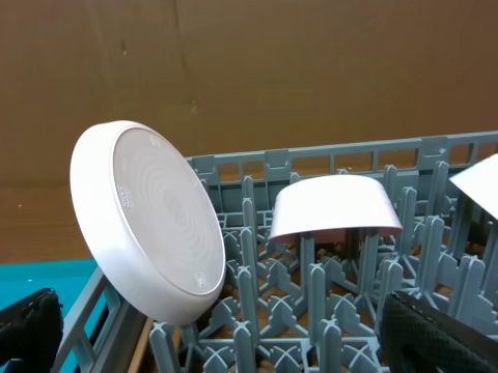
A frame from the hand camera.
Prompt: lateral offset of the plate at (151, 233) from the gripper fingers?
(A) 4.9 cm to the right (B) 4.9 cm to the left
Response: B

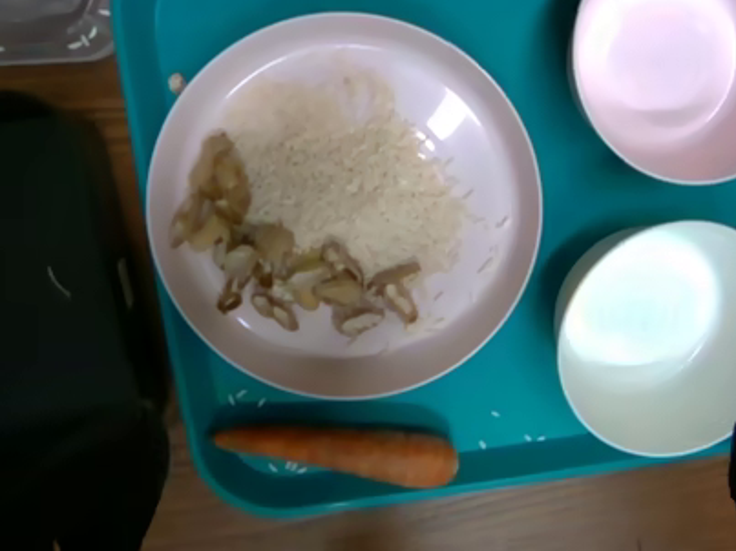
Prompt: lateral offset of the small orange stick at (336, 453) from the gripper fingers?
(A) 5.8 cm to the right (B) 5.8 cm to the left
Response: B

